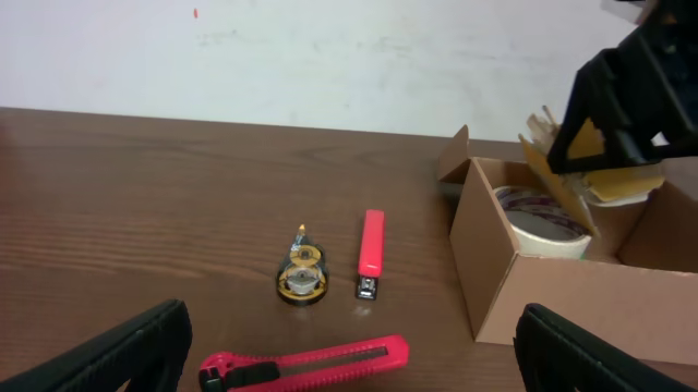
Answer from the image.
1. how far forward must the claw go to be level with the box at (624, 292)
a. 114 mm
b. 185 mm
a. 114 mm
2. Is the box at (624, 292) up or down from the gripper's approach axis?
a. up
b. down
b. down
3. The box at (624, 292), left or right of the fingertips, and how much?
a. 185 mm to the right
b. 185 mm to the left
a. 185 mm to the right
